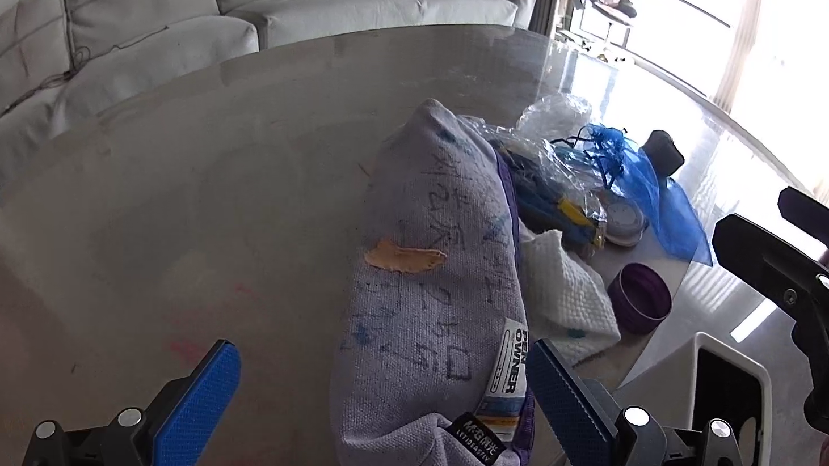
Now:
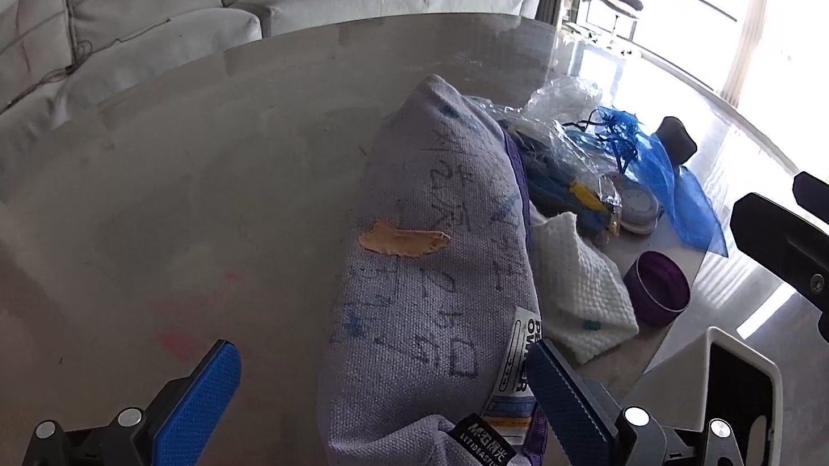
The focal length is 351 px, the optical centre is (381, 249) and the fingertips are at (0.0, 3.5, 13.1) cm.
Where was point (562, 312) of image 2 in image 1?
[548, 322]
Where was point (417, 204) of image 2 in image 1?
[417, 225]
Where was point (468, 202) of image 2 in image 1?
[463, 222]
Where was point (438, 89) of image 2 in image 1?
[436, 114]
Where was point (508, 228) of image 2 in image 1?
[499, 247]
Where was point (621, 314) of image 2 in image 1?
[604, 323]
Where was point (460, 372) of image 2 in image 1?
[456, 375]
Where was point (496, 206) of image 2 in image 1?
[488, 226]
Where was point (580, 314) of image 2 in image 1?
[564, 323]
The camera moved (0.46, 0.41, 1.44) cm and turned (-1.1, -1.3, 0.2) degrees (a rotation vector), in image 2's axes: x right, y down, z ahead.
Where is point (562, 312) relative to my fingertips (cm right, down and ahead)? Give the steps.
Same point in image 1: (548, 322)
Lens distortion: too large to triangulate
Depth ≈ 15.2 cm
Right of the camera ≈ 8.8 cm
Down from the camera ≈ 3.0 cm
Offset = (right, down, depth) − fingertips = (8.8, 3.0, 15.2) − (0.0, 3.5, 13.1) = (8.8, -0.5, 2.1) cm
Would closing now pinch that exact spot? no
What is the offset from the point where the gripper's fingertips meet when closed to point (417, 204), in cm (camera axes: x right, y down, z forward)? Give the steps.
Same point in image 1: (417, 225)
Lens distortion: small
Without the rotation = (417, 225) rotated by (1.1, 1.3, -0.2) degrees = (425, 218)
Shift in y = 218 − 204 = 14 px
Pixels from centre = 218 − 249 = -31 px
Depth = (focal length × move down − pixels from centre × move ahead) / shift = (351 × 0.41 − (-31) × 1.44) / 14 = (143.91 − (-44.64)) / 14 = 188.55 / 14 = 13.5 cm
Right of the camera = (x − centre x) × depth / focal length = (417 − 381) × 13.5 / 351 = 1.4 cm
Down from the camera = (y − centre y) × depth / focal length = (204 − 249) × 13.5 / 351 = -1.7 cm
Offset = (right, down, depth) − fingertips = (1.4, -1.7, 13.5) − (0.0, 3.5, 13.1) = (1.4, -5.2, 0.4) cm
Would closing now pinch that exact spot? no
